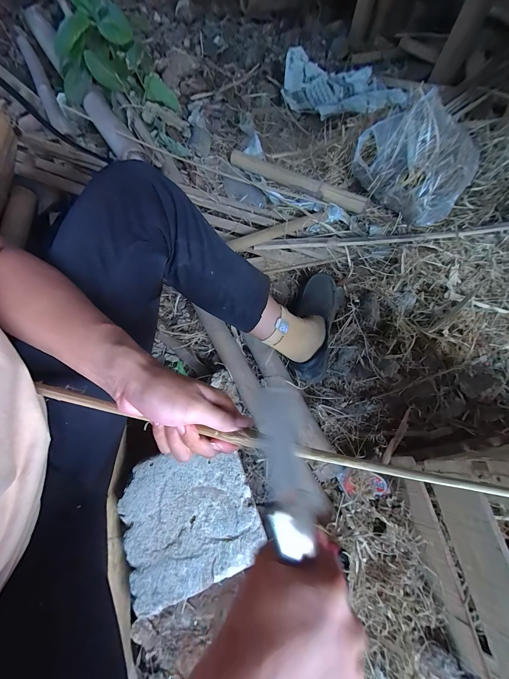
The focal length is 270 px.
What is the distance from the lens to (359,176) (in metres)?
0.79

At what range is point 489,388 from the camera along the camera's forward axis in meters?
0.57

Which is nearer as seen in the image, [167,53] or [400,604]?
[400,604]

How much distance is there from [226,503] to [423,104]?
91.7 centimetres

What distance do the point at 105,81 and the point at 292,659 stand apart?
4.060ft

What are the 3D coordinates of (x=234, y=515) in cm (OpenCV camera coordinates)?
(-3.1, 26.8, 40.4)

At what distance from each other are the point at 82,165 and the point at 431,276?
36.76 inches

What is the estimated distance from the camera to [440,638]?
40.0cm

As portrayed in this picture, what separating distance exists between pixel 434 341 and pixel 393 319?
103 mm

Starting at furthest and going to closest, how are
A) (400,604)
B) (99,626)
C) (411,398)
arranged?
(411,398) → (400,604) → (99,626)

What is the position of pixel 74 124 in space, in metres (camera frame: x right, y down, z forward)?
(-0.572, -0.684, 0.847)

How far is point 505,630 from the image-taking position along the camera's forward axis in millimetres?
311

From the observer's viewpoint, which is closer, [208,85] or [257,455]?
[257,455]

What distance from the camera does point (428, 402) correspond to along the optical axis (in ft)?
1.92

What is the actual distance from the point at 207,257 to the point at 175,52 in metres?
1.22

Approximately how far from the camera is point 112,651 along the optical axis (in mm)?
258

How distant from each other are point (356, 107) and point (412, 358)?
3.161 feet

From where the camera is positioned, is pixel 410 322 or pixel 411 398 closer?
pixel 411 398

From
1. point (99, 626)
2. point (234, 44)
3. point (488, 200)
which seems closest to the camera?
point (99, 626)

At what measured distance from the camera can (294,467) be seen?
49.5 centimetres

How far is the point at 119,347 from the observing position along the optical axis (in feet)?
0.82

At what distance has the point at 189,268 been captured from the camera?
429 mm

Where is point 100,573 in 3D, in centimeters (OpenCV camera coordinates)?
(-17.2, 26.2, 29.8)
